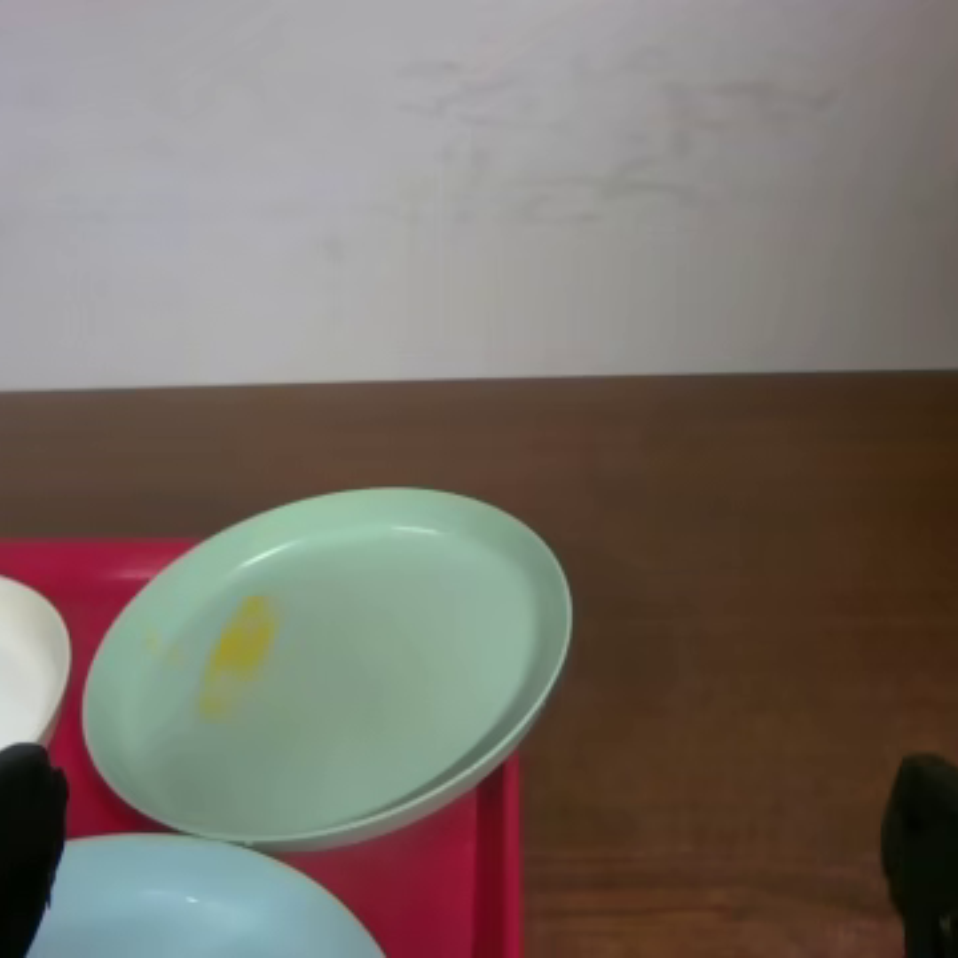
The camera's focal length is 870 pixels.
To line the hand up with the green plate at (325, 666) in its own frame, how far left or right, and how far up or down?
Left by 0.059 metres, down by 0.143 metres

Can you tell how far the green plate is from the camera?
Approx. 0.348 metres

